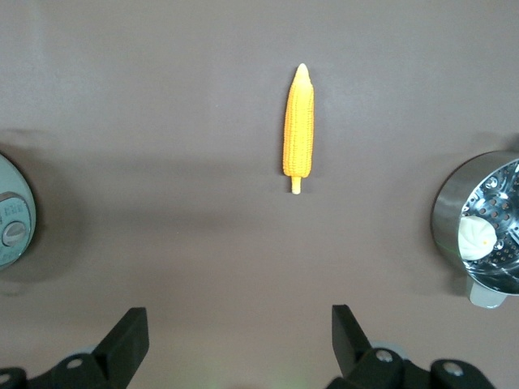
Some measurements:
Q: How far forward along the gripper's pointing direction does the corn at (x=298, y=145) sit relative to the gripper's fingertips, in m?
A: 0.360 meters in the pointing direction.
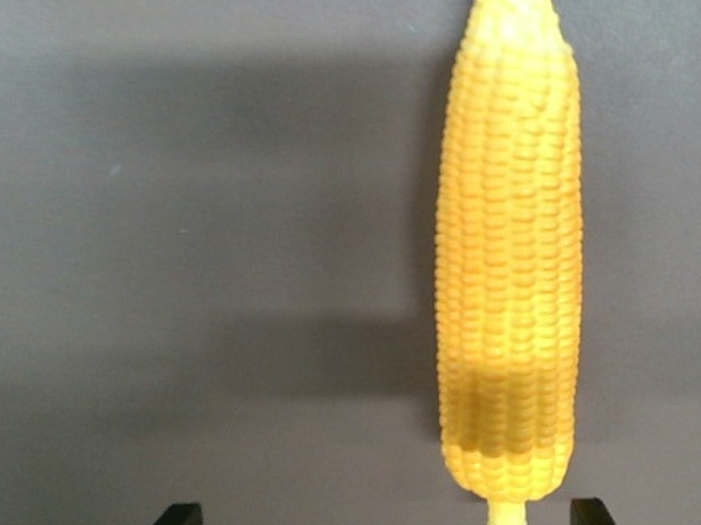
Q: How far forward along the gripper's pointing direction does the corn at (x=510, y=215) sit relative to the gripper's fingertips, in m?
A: 0.031 meters in the pointing direction.
